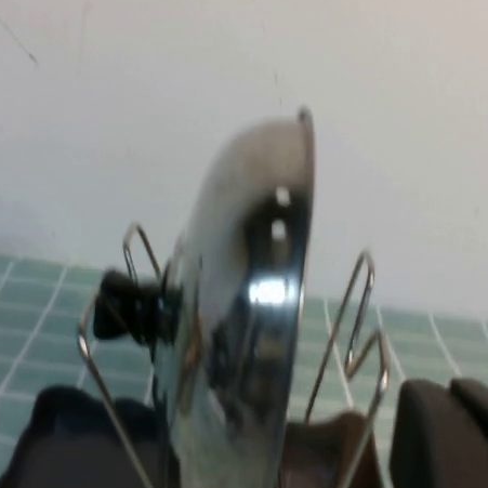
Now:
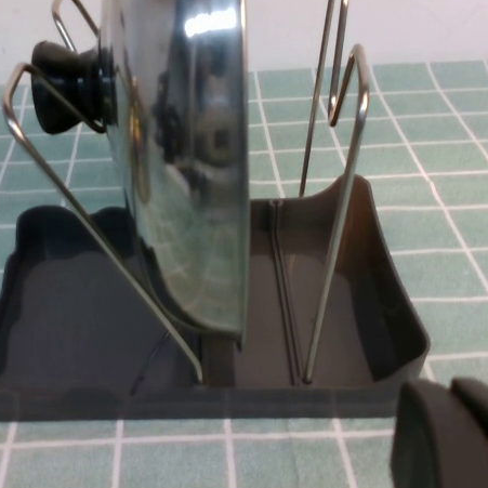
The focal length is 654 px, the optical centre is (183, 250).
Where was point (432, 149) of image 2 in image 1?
hidden
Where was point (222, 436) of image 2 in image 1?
out of view
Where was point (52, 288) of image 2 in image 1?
[56, 467]
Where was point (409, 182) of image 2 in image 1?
hidden
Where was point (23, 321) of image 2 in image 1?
out of view
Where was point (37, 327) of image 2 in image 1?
out of view
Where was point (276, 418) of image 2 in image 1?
out of view
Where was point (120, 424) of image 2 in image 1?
out of view
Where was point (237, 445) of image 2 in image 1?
out of view
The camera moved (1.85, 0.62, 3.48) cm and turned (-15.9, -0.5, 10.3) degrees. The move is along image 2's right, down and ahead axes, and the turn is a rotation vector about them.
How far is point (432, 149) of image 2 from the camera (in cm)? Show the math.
Same point in image 1: hidden, so can't triangulate
Depth by eye ≈ 47.9 cm
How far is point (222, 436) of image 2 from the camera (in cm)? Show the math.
Same point in image 1: out of view, so can't triangulate
Depth by eye ≈ 30.2 cm
